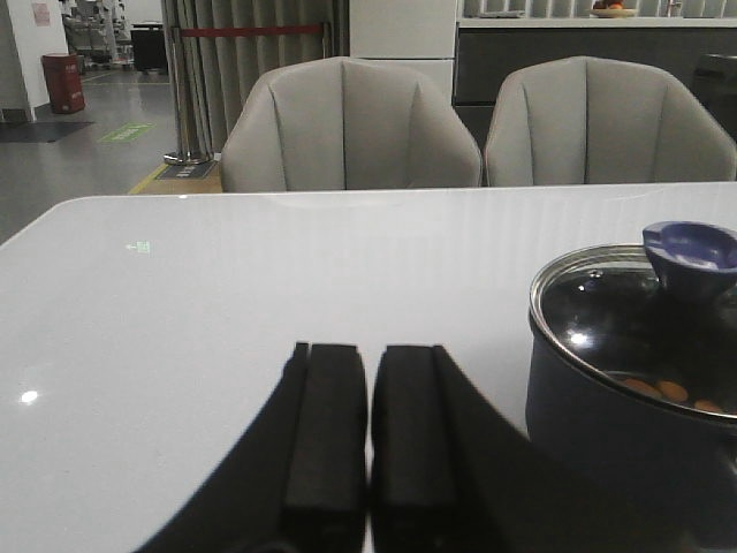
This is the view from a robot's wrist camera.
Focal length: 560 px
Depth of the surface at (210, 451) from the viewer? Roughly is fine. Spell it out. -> thirty-six centimetres
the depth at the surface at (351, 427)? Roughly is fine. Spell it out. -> nine centimetres
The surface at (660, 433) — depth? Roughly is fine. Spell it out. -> twenty-seven centimetres
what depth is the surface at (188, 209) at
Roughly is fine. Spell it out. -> seventy-eight centimetres
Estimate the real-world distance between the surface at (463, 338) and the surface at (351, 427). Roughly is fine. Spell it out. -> forty-one centimetres
